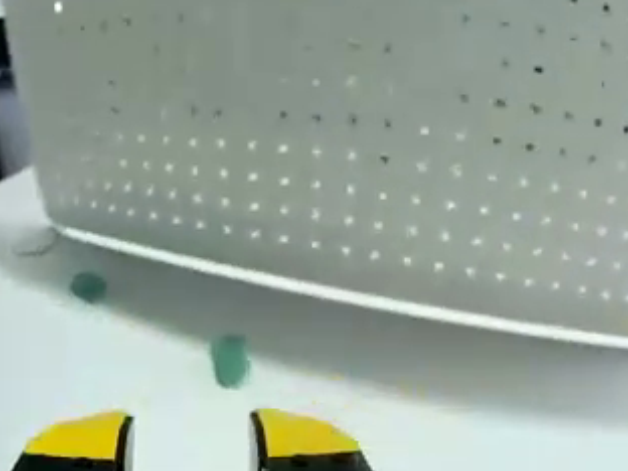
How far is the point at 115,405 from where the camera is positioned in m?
0.245

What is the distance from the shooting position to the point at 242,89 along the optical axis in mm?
298

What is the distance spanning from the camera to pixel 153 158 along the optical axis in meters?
0.348

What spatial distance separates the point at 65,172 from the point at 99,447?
15.38 inches

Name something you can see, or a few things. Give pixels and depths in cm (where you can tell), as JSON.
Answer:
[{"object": "table", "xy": [546, 461]}, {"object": "pegboard", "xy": [405, 79], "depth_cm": 26.7}]

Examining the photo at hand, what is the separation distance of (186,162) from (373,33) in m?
0.186

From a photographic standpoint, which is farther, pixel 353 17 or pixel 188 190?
pixel 188 190

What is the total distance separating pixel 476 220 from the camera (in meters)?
0.300

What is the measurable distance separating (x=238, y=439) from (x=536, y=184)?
258mm

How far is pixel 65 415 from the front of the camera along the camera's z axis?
0.229m

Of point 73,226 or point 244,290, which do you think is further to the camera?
point 73,226

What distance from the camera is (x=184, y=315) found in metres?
0.334

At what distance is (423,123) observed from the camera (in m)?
0.278

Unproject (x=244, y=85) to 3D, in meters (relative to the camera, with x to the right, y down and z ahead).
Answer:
(-0.047, -0.110, 0.296)

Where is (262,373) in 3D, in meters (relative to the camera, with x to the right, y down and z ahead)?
(-0.032, 0.096, 0.288)

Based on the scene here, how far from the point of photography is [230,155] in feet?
1.077

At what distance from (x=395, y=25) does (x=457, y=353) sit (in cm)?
23.7
